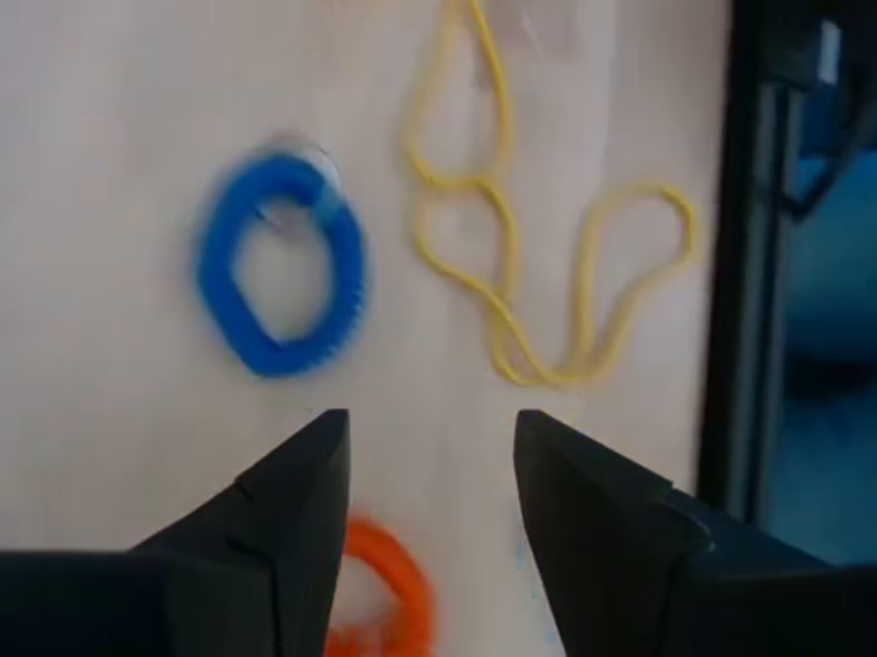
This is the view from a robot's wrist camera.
Q1. Before I do anything, I need to know how wide the thin blue coil is. [metres]
A1. 0.045

Q2. Could you estimate how far the thin blue coil is from the camera in metres?
A2. 0.158

